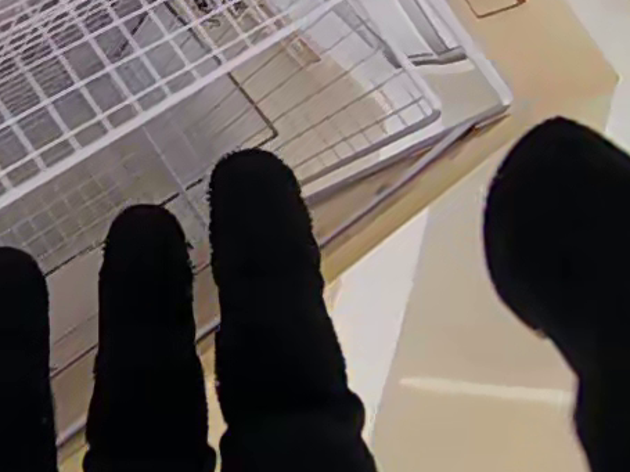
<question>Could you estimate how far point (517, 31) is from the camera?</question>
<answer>77.4 cm</answer>
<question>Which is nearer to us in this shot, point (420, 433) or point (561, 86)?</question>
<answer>Point (420, 433)</answer>
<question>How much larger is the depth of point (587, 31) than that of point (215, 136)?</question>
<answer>26.0 cm</answer>
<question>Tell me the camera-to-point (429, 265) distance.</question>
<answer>57.8 cm</answer>
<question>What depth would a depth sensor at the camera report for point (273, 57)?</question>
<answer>59.3 cm</answer>
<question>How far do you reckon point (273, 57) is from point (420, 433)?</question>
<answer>29.3 cm</answer>
